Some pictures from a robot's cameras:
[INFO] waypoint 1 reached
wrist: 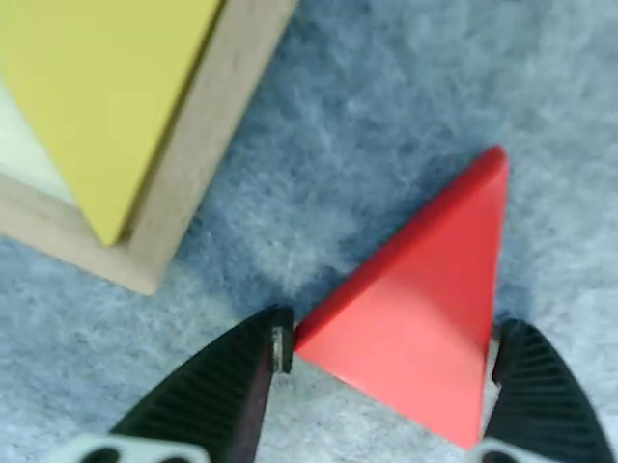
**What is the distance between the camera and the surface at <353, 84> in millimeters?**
84 millimetres

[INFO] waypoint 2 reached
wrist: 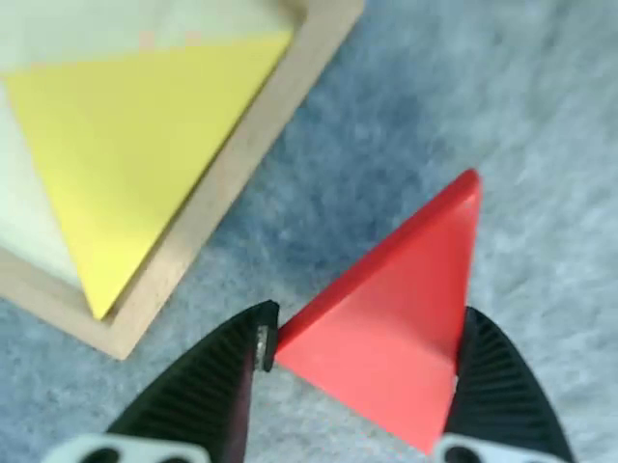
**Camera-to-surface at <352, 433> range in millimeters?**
159 millimetres

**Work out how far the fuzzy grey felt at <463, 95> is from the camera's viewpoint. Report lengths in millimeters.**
115 millimetres

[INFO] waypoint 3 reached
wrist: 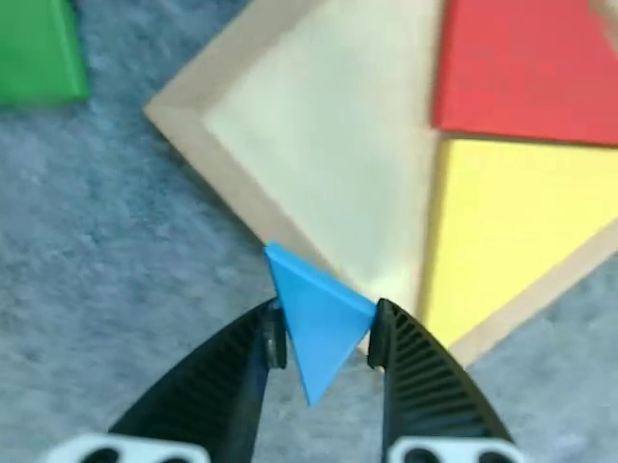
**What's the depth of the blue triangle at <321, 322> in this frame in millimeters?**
113 millimetres

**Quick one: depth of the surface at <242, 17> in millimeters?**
117 millimetres

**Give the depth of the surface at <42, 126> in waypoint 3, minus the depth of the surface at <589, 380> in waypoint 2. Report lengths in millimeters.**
-21 millimetres

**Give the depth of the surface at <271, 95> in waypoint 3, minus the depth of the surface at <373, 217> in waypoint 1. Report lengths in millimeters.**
26 millimetres

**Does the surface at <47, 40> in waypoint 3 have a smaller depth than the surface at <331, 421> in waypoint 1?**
yes

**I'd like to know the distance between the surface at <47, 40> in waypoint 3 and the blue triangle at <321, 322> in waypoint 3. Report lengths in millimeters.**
106 millimetres

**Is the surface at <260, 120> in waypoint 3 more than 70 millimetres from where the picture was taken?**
yes

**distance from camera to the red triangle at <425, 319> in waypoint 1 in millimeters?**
106 millimetres

